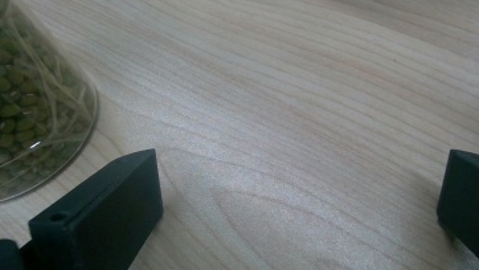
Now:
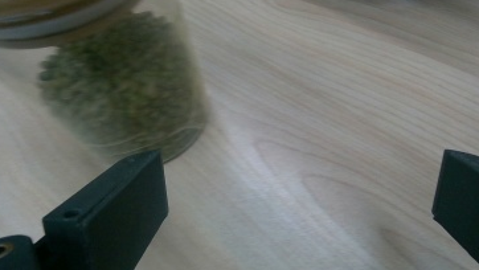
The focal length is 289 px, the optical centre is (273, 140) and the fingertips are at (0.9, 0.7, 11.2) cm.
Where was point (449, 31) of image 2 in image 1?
out of view
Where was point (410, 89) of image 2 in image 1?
[359, 68]
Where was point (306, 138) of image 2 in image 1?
[223, 141]
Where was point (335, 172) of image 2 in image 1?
[259, 185]
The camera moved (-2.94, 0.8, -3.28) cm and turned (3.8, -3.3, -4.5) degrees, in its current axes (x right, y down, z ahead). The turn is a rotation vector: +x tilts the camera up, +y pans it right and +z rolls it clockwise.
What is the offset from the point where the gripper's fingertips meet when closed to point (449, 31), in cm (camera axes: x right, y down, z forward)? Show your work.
In image 1: out of view, so can't triangulate
Depth ≈ 18.6 cm
Right of the camera = (x - centre x) * depth / focal length = (449 - 273) * 18.6 / 289 = 11.3 cm
Down from the camera = (y - centre y) * depth / focal length = (31 - 140) * 18.6 / 289 = -7.0 cm
Offset = (right, down, depth) - fingertips = (11.3, -7.0, 18.6) - (0.9, 0.7, 11.2) = (10.4, -7.7, 7.4) cm
Between the fingers? no
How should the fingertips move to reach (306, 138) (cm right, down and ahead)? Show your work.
In image 1: (223, 141)
Lens distortion: small
Without the rotation = (223, 141) rotated by (-3.8, 3.3, 4.5) degrees = (239, 157)
Parallax in x = 239 - 306 = -67 px
Pixels from centre = 239 - 273 = -34 px
Depth = (focal length * move right - pixels from centre * move ahead) / parallax = (289 * (-2.94) - (-34) * (-3.28)) / (-67) = (-849.66 - 111.52) / (-67) = -961.18 / (-67) = 14.3 cm
Right of the camera = (x - centre x) * depth / focal length = (306 - 273) * 14.3 / 289 = 1.6 cm
Down from the camera = (y - centre y) * depth / focal length = (138 - 140) * 14.3 / 289 = -0.1 cm
Offset = (right, down, depth) - fingertips = (1.6, -0.1, 14.3) - (0.9, 0.7, 11.2) = (0.7, -0.8, 3.1) cm
Between the fingers? no
